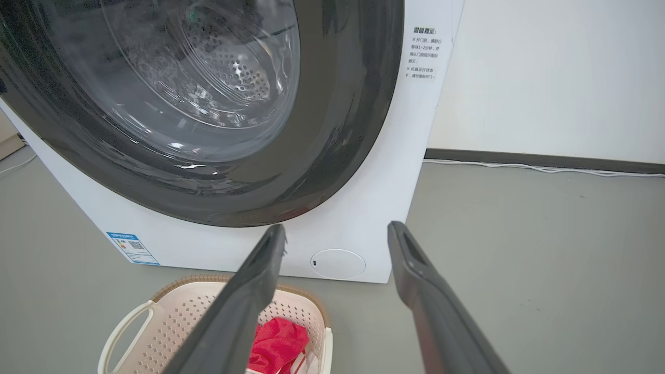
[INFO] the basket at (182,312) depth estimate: 16.7 in
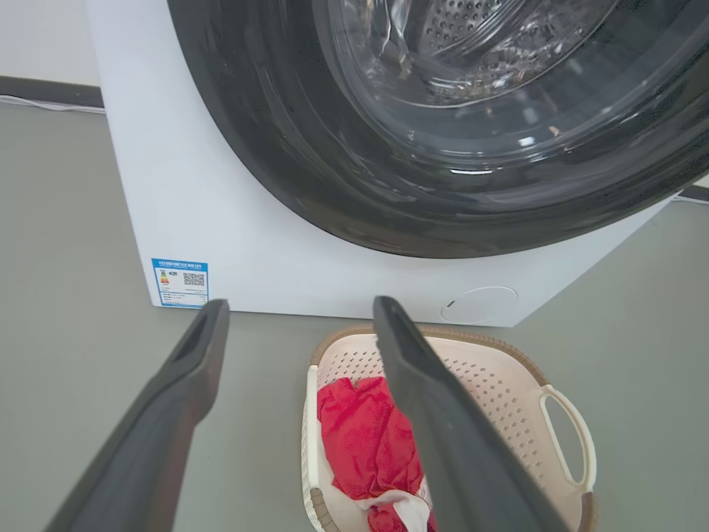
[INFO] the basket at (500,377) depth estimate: 19.3 in
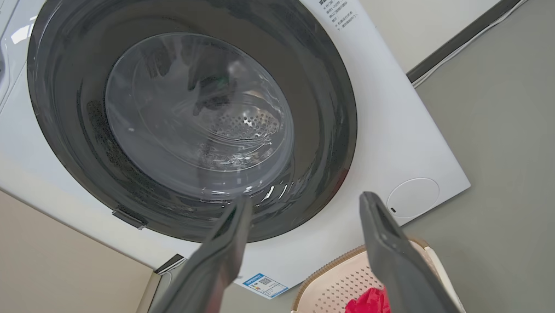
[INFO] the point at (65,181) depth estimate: 20.1 in
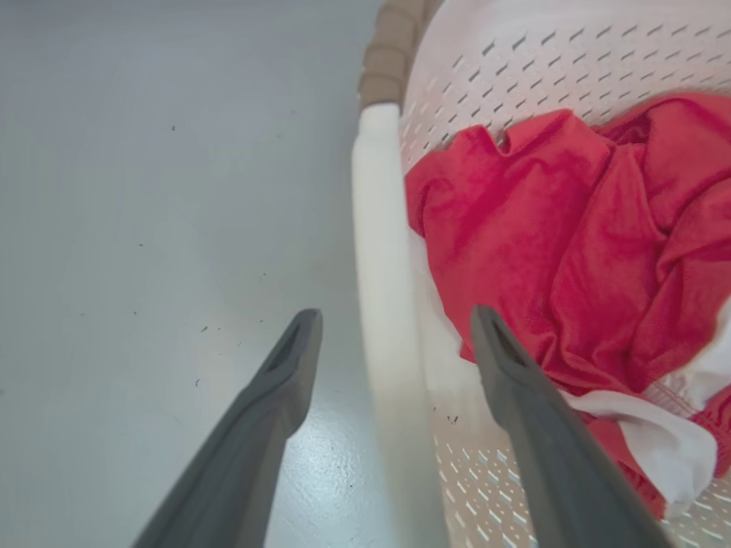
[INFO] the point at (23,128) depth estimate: 8.3 in
